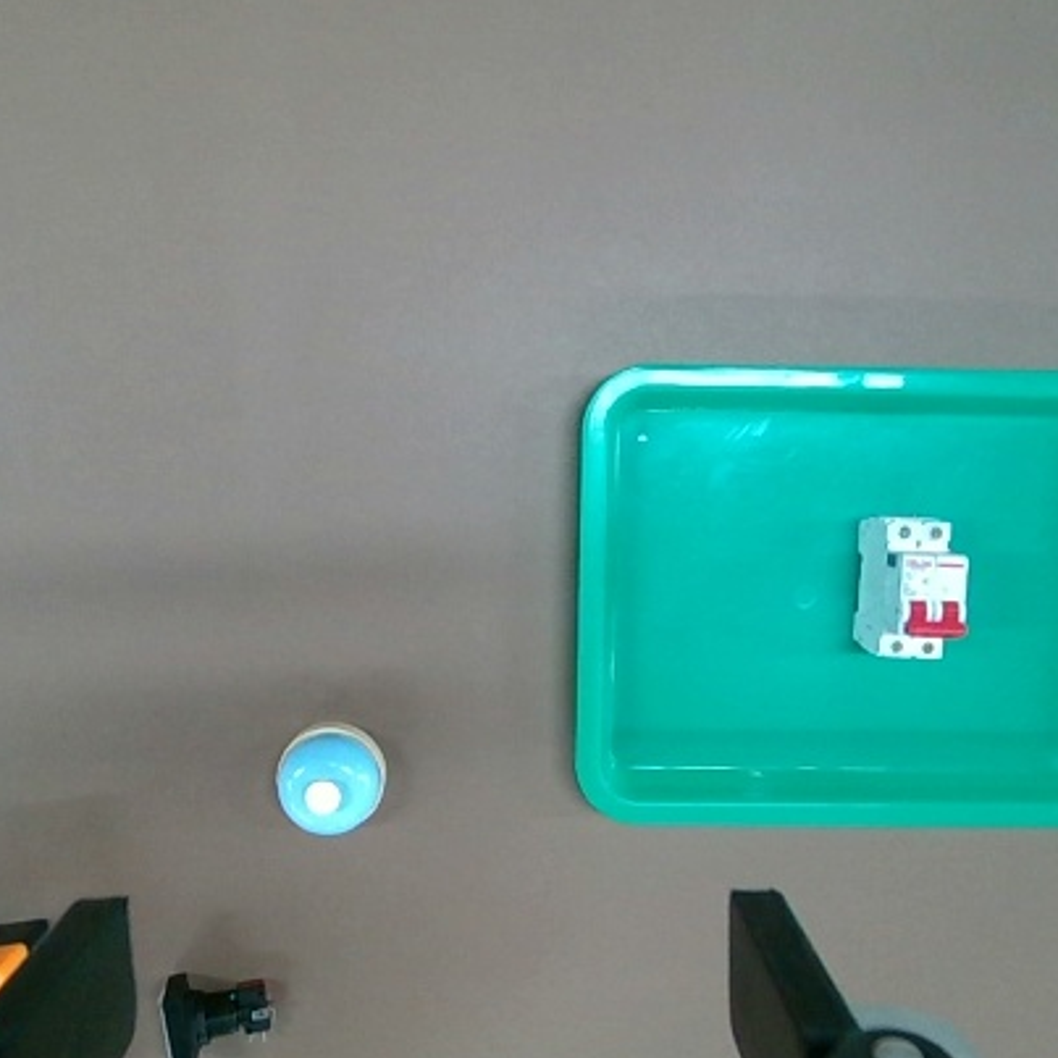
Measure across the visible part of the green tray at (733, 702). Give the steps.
Real size ≈ 26.1 cm
Edges: (868, 823), (875, 372)
Apparent size = sqrt((875 - 868)^2 + (823 - 372)^2) = 451 px
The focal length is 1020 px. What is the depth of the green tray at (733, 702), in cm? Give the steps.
Depth = focal length * real size / apparent size = 1020 * 26.1 / 451 = 59.0 cm
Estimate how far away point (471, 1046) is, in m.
0.634
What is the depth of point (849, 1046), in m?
0.105
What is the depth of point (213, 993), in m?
0.627
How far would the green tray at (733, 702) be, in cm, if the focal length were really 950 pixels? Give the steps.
Depth = focal length * real size / apparent size = 950 * 26.1 / 451 = 55.0 cm
